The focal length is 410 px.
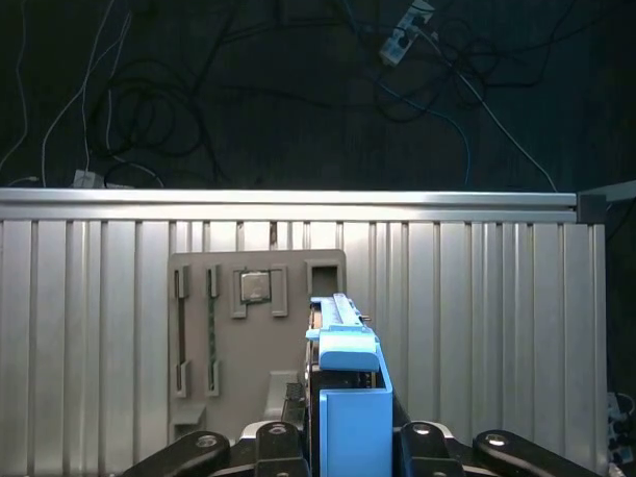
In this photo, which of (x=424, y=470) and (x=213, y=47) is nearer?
(x=424, y=470)

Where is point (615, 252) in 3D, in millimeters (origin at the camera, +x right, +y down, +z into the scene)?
(971, 46, 1316)

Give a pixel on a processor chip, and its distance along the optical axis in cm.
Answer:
(259, 287), 47.7 cm

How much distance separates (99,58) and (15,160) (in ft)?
1.374

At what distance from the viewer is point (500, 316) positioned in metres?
0.506

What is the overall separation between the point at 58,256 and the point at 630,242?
1567 millimetres

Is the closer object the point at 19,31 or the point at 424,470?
the point at 424,470

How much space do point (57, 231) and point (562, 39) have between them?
1.607 m

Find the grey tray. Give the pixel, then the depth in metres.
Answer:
(255,339), 0.481 metres

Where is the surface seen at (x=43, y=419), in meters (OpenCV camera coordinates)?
(-0.320, 0.210, 0.476)

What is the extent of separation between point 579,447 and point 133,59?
1.486 meters

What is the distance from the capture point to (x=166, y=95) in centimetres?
131.9

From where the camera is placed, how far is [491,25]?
4.527 ft

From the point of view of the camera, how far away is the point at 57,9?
1325 millimetres

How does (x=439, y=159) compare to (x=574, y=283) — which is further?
(x=439, y=159)

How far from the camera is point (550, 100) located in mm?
1386

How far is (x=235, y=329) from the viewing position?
48.1 centimetres

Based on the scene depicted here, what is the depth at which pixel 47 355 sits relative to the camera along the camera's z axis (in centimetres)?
47.8

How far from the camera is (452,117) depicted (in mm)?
1375

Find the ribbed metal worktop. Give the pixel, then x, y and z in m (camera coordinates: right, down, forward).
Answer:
[490, 320], at (0.214, 0.101, 0.505)

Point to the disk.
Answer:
[349, 403]
